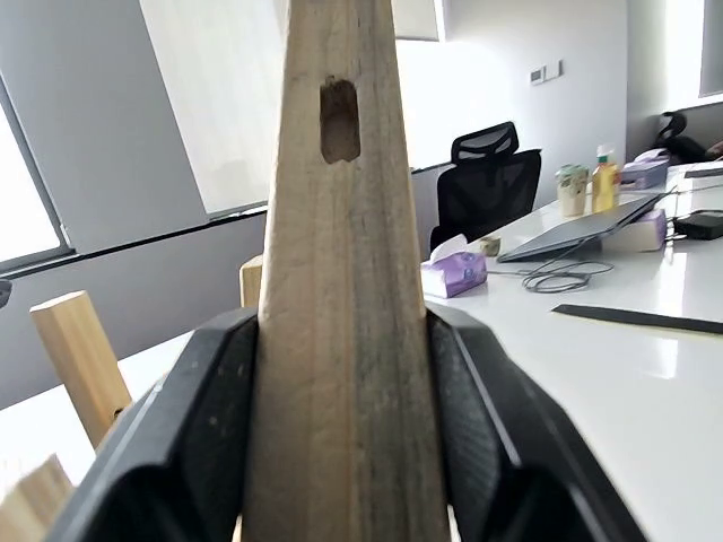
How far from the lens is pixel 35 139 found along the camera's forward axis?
1056mm

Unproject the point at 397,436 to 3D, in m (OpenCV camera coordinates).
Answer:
(0.010, 0.031, 0.072)

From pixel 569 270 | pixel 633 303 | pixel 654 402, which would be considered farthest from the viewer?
pixel 569 270

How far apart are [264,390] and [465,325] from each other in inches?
1.84

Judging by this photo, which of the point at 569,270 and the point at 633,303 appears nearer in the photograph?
the point at 633,303

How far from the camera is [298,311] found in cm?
8.2

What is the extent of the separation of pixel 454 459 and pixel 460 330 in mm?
25

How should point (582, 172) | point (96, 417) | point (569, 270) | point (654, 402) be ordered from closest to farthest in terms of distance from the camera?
point (96, 417) → point (654, 402) → point (569, 270) → point (582, 172)

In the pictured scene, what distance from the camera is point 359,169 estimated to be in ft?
0.306

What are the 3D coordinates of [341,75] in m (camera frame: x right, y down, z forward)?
(-0.003, -0.064, 0.102)

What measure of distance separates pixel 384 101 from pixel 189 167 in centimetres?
144.3

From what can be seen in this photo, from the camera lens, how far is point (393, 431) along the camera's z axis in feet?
0.238

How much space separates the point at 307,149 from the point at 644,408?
0.402 meters

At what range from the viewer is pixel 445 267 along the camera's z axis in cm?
69.4

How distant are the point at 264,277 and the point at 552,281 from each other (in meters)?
0.691

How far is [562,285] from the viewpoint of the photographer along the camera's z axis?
2.048ft

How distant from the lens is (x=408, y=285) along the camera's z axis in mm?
85

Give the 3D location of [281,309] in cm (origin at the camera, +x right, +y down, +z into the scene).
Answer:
(-1.7, 0.5, 8.3)

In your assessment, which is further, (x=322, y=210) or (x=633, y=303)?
(x=633, y=303)

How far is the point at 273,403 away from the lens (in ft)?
0.250

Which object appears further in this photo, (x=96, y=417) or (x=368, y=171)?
(x=96, y=417)

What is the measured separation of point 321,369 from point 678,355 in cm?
49.1

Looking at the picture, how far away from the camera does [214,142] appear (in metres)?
1.481
